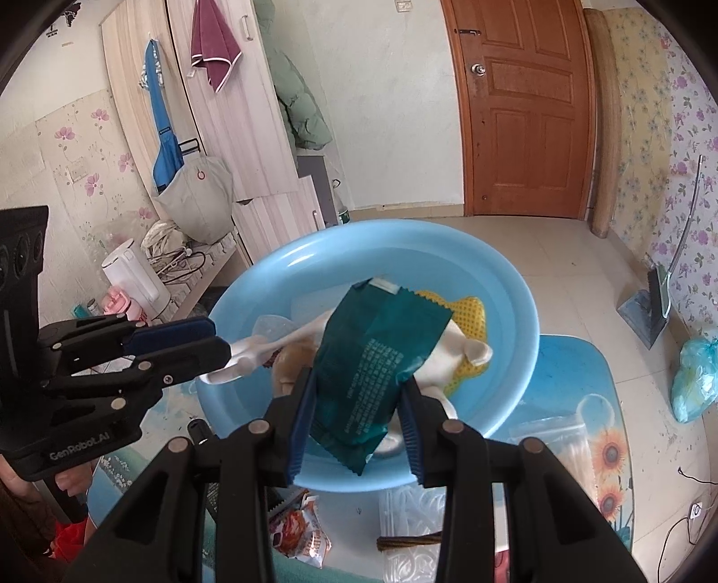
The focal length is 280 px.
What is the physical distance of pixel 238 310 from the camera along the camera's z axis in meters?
0.233

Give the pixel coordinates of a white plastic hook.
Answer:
(269, 345)

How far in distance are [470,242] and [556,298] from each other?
1.013 meters

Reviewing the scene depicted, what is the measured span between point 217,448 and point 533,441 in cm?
9.8

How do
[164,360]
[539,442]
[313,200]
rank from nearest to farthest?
[539,442], [164,360], [313,200]

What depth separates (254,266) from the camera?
10.10 inches

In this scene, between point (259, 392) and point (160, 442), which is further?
point (160, 442)

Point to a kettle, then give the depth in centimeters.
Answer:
(133, 274), 51.2 centimeters

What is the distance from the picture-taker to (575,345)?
0.724ft

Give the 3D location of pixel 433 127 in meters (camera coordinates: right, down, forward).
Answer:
(0.404, -0.912, 1.184)

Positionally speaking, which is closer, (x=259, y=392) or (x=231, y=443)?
(x=231, y=443)

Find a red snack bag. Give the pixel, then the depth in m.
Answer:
(301, 536), 0.130 m

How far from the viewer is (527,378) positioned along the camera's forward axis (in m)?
0.120

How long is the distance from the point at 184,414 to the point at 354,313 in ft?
0.840

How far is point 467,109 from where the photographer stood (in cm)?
106.9

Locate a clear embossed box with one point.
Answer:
(413,516)

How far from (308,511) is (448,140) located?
5.115 feet

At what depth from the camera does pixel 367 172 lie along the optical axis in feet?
4.702

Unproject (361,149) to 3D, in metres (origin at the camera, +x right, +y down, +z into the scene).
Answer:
(0.034, -0.837, 1.336)

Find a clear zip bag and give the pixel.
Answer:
(566, 431)

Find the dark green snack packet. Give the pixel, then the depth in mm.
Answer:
(377, 359), 111 mm

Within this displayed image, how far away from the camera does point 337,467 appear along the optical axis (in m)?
0.108

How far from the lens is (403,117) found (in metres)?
1.174
